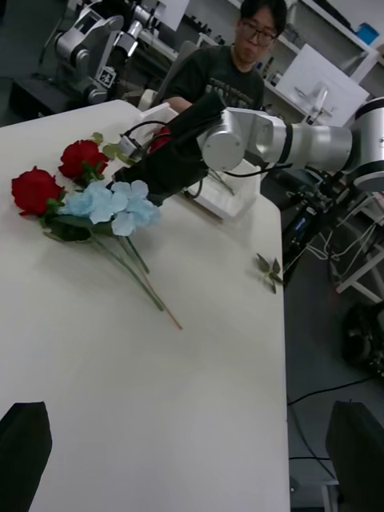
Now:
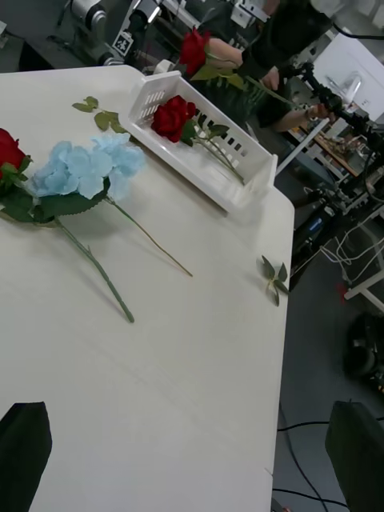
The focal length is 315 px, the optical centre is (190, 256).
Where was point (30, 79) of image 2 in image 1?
[47, 123]
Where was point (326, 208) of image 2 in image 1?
[308, 208]
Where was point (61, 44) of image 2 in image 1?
[46, 80]
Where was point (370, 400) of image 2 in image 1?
[371, 385]
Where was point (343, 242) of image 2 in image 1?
[329, 239]
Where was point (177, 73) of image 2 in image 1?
[166, 105]
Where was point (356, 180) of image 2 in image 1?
[333, 180]
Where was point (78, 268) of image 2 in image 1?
[115, 273]
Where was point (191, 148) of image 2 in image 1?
hidden
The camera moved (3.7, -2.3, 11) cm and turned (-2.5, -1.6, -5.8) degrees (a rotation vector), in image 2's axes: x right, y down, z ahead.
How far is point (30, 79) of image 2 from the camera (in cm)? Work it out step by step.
Match in image 1: (47, 123)
Lens distortion: small
Corrected for the turn = (47, 123) rotated by (2.5, 1.6, 5.8) degrees = (70, 95)
Shift in x = 70 − 30 = 40 px
Pixels from centre = 70 − 190 = -120 px
Depth = (focal length × move right − pixels from centre × move ahead) ÷ shift = (315 × 3.7 − (-120) × 11) ÷ 40 = (1165.5 − (-1320)) ÷ 40 = 2485.5 ÷ 40 = 62.1 cm
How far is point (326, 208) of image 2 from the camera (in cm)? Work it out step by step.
Match in image 1: (308, 208)
Lens distortion: small
Corrected for the turn = (308, 208) rotated by (2.5, 1.6, 5.8) degrees = (324, 206)
Shift in x = 324 − 326 = -2 px, too small to triangulate
Depth ≈ 122.2 cm
